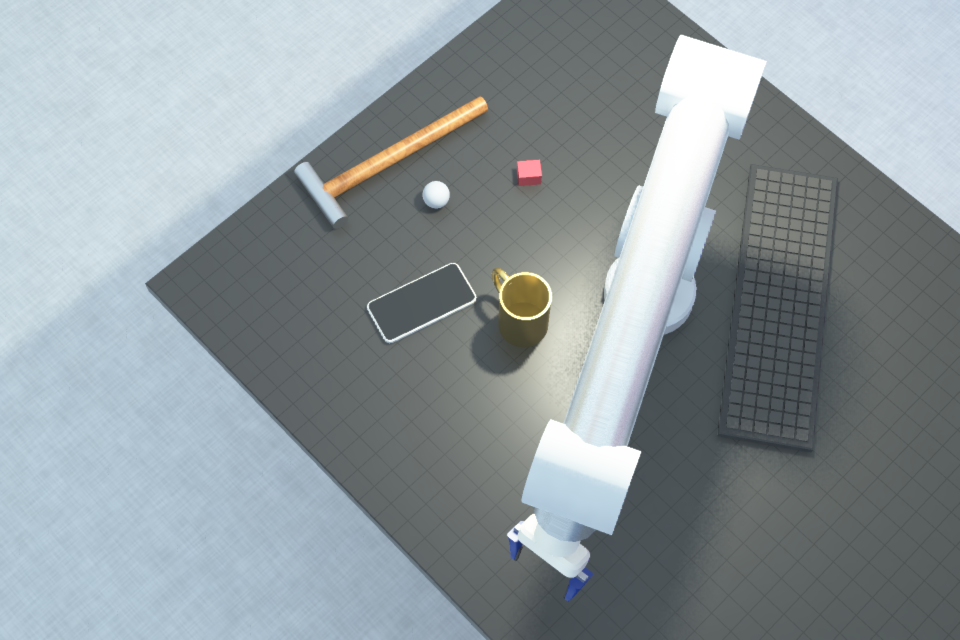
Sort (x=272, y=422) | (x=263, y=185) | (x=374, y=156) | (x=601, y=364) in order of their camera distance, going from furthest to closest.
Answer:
(x=263, y=185)
(x=272, y=422)
(x=374, y=156)
(x=601, y=364)

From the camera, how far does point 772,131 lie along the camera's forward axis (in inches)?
84.61

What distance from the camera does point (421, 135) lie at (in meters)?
2.113

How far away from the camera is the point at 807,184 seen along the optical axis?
6.864ft

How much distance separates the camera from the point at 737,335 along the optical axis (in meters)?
1.990

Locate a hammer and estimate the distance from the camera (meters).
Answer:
[380,161], 2.095 meters

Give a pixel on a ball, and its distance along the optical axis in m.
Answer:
[436, 194], 2.057 m

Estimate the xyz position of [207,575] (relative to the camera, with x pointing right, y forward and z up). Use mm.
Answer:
(-478, 2479, -448)

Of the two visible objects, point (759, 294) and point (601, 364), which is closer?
point (601, 364)

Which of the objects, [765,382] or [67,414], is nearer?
[765,382]

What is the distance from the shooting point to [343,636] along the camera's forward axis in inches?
95.90

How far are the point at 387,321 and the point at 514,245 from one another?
0.726 ft

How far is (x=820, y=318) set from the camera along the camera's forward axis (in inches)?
78.92

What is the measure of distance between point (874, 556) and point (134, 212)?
5.220ft

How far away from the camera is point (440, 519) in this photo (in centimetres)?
189.4

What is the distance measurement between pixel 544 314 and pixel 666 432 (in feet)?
0.773

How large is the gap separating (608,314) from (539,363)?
1.304 ft

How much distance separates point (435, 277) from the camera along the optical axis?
6.674 ft

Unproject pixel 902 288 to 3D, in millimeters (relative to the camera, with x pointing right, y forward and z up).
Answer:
(610, 2040, 45)
